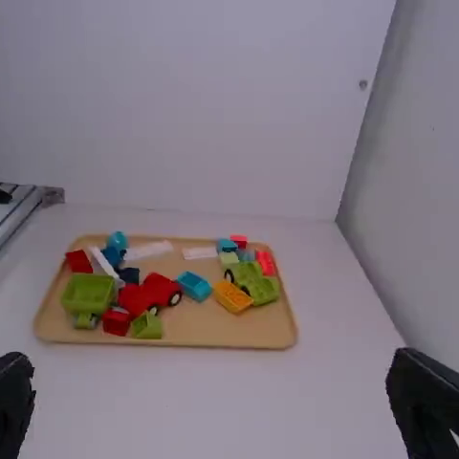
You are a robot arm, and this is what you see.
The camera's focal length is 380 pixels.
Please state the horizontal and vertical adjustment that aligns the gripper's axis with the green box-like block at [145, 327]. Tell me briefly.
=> It's 3.5in to the left and 10.5in down.
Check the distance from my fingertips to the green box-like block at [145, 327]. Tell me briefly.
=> Close to 17.2in.
